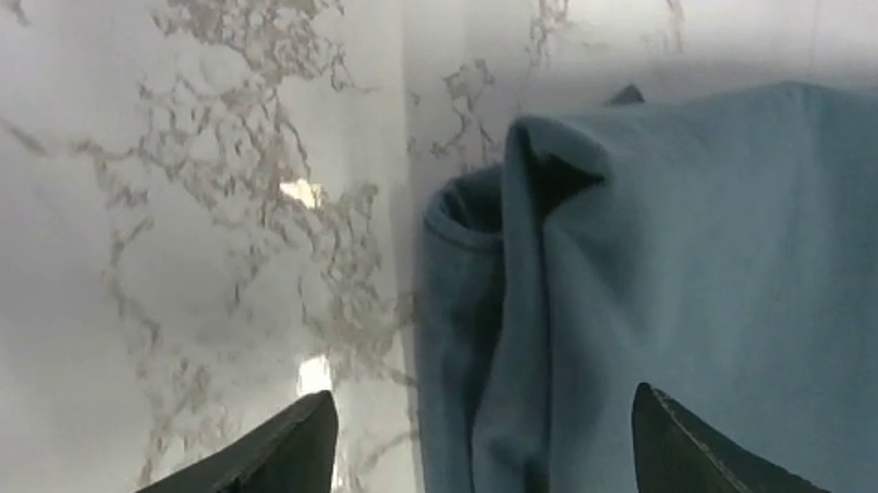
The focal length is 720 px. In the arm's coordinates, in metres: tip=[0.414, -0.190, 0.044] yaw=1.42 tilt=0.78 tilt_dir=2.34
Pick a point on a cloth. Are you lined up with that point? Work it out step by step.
Cloth: at (799, 256)
Going straight down, the gripper lands at: (416, 366)
Error right in the picture ≈ 0.100 m
Error up in the picture ≈ 0.021 m
Picture right, in the arm's axes = (cos(yaw), sin(yaw)) = (cos(1.42), sin(1.42)) = (0.150, 0.989)
Picture up, in the arm's axes = (-sin(yaw), cos(yaw)) = (-0.989, 0.150)
Move = error right × picture right + error up × picture up = 0.100 × (0.150, 0.989) + 0.021 × (-0.989, 0.150) = (-0.006, 0.102) m
Goal = tip + move = (0.414, -0.190) + (-0.006, 0.102) = (0.408, -0.088) m
Distance to move = √((-0.006)² + 0.102²) = 0.102 m
Lined up (within 0.02 m)? 0.102 ≥ 0.02, so no
